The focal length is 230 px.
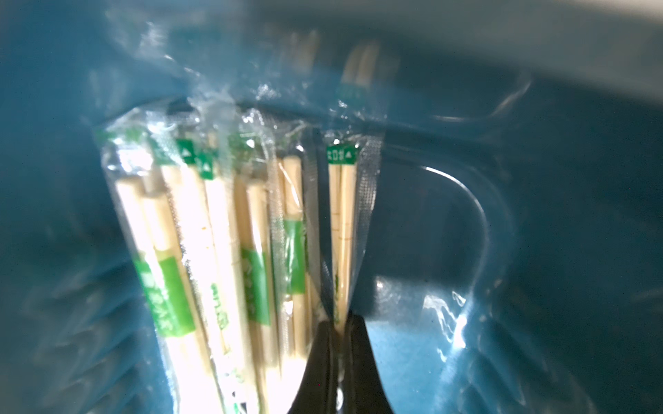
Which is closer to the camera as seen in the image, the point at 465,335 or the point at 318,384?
the point at 318,384

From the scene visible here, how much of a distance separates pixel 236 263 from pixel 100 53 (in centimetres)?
7.3

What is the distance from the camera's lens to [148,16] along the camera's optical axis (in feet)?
0.206

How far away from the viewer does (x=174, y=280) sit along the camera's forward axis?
90 mm

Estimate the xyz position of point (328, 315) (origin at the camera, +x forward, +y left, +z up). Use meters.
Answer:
(0.101, 0.003, -0.045)

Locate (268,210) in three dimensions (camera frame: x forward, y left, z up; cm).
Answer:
(8.9, 2.6, -0.3)

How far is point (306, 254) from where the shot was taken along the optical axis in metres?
0.094

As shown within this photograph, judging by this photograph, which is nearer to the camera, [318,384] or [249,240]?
[318,384]

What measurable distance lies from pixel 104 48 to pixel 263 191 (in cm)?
5.7

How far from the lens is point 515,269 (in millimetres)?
85

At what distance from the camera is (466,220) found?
0.090 meters

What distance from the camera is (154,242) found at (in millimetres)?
84

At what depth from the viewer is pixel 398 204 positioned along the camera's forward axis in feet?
0.292

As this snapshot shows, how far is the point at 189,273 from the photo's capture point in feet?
0.301

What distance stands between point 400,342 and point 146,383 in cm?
11.4

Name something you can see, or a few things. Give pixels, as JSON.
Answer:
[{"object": "box", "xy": [538, 251]}]

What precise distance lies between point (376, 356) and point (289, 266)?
57 millimetres

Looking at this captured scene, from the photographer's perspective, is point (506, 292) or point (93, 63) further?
point (506, 292)
